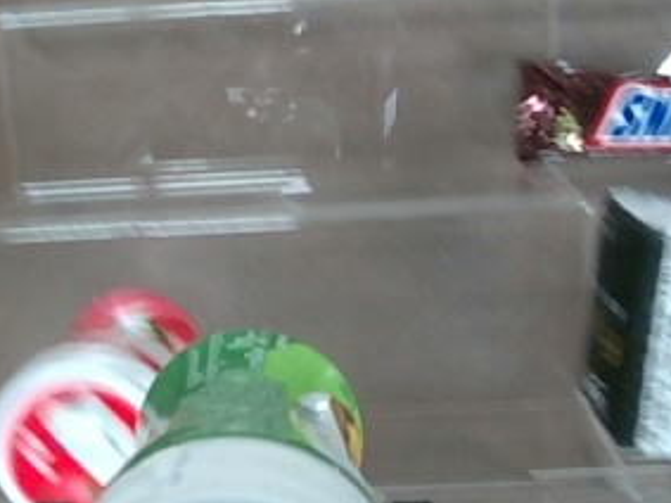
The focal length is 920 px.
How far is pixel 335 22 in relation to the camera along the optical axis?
1.316 feet

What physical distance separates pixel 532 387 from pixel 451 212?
94 mm

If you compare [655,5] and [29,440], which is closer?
[29,440]

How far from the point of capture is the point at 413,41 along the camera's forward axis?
0.403 meters

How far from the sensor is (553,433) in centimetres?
44.5

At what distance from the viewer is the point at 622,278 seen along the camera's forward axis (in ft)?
0.980

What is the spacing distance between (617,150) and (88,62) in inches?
9.06

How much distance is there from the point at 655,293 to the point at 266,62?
0.201 meters

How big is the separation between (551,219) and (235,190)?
0.144m

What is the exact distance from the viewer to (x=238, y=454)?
14.1 cm

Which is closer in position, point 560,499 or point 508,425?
point 560,499

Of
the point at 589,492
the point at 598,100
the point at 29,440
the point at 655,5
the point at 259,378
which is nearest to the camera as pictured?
the point at 259,378

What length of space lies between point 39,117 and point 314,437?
11.69 inches

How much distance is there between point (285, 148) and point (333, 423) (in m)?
0.246

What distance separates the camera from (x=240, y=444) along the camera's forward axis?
0.472 feet

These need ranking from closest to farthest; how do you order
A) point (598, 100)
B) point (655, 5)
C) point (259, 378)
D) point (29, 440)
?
point (259, 378) → point (29, 440) → point (598, 100) → point (655, 5)

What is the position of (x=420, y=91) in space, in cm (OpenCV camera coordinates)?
(3.8, -7.2, 40.8)

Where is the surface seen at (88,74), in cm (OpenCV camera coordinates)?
(-11.1, -8.0, 40.5)

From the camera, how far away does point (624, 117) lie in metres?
0.364

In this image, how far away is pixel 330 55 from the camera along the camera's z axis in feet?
1.327

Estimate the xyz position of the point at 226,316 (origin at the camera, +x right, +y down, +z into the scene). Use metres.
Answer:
(-0.052, 0.030, 0.429)

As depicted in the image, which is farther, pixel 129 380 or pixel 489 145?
pixel 489 145

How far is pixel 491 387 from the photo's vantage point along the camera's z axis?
439 millimetres
